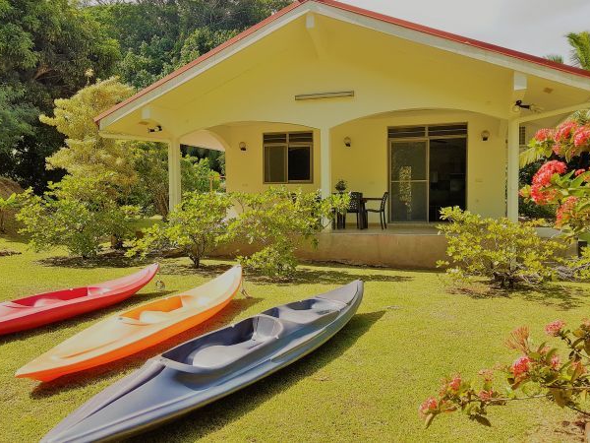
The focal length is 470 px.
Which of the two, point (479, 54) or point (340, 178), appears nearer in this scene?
point (479, 54)

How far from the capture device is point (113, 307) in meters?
6.30

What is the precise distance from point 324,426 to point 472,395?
1236 mm

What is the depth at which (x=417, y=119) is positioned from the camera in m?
11.9

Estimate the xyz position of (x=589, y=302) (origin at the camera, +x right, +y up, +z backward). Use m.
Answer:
(4.04, -1.11, -6.43)

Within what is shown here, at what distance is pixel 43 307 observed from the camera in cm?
534

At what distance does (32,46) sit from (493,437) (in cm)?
1872

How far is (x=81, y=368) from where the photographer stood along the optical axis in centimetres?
383

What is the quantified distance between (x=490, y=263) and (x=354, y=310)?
3.34 meters

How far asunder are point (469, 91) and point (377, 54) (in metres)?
1.97

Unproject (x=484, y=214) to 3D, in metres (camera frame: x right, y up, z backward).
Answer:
(4.80, 0.19, -11.88)

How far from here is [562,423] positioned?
126 inches

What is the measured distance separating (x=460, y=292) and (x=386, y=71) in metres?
4.83

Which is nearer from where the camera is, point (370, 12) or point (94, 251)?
point (370, 12)

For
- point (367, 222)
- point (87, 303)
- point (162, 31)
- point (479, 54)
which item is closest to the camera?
point (87, 303)

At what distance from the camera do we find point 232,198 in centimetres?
895

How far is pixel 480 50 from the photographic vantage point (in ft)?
26.1

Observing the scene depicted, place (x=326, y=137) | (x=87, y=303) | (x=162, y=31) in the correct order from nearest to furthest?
(x=87, y=303) → (x=326, y=137) → (x=162, y=31)

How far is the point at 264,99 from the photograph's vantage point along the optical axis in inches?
403

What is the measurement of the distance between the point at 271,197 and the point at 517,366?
20.4ft

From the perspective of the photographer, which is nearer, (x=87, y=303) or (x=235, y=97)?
(x=87, y=303)

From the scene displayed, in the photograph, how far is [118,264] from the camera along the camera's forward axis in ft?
32.4

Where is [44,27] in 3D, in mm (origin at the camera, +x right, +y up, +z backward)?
(-9020, 6999, -16821)
